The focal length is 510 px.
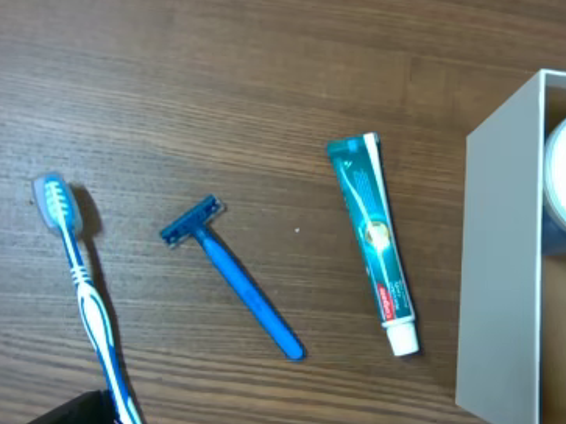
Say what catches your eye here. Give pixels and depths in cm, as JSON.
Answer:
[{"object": "blue razor", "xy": [233, 278], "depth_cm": 30.8}, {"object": "white-and-blue toothbrush", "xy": [95, 323], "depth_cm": 30.9}, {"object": "tube", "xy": [374, 247], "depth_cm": 31.0}]

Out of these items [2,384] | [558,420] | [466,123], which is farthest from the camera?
[466,123]

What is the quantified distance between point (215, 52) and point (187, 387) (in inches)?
8.52

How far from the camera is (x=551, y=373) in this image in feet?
1.021

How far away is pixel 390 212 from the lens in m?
0.332

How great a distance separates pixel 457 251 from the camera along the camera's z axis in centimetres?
32.7

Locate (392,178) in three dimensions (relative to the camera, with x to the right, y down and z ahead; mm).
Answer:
(74, -23, 337)

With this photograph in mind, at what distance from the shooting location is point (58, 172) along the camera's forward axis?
13.24 inches

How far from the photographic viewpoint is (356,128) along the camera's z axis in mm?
344

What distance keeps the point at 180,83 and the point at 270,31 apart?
0.071 metres

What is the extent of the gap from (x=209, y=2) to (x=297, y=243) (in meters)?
0.175

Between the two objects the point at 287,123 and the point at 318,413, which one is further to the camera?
the point at 287,123

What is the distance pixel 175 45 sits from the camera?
354mm

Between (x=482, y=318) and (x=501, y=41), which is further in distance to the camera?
(x=501, y=41)

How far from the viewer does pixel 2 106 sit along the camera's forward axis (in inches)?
13.57

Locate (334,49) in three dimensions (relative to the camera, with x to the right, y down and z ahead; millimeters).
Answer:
(37, -113, 355)

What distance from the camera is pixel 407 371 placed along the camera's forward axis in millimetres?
312
